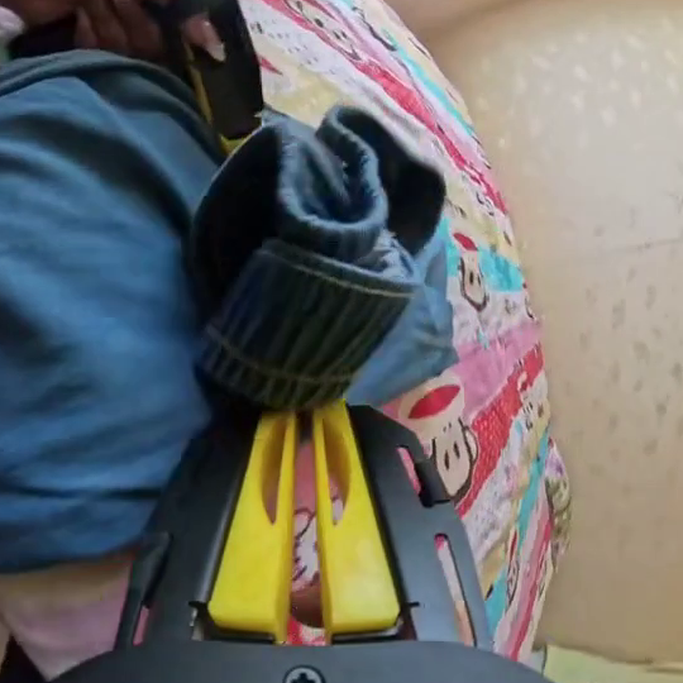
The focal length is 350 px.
Camera-to-spot at pixel [501, 452] range, in millimeters?
Answer: approx. 694 millimeters
Please tell me the depth of the spot at pixel [479, 205] as seen from the camera. In millimeters, please.
Answer: approx. 1083 millimeters
Has the spot at pixel [462, 211] got more than 1100 millimeters of space between it and the camera?
Answer: nope
What's the spatial distance between the spot at pixel [498, 328] and the spot at pixel [476, 158], in millimeters?
Answer: approx. 823 millimeters
